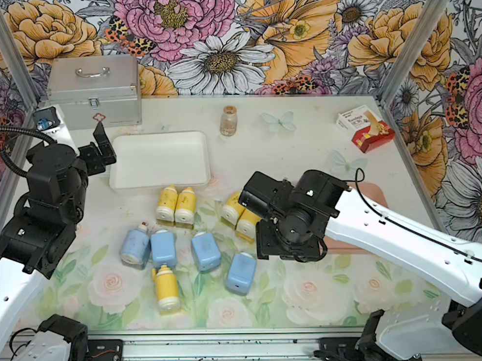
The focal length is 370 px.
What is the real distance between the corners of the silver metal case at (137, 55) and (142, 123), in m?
0.213
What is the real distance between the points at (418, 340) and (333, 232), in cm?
24.6
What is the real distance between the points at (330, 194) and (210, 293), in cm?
45.9
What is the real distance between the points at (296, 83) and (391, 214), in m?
0.815
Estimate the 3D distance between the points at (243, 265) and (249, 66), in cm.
63.0
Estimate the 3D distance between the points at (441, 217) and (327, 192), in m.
0.716
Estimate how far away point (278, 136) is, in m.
1.153
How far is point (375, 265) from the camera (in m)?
0.882
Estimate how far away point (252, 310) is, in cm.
81.9
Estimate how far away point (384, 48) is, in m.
1.138
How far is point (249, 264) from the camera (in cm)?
81.0
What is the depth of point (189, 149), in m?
1.098
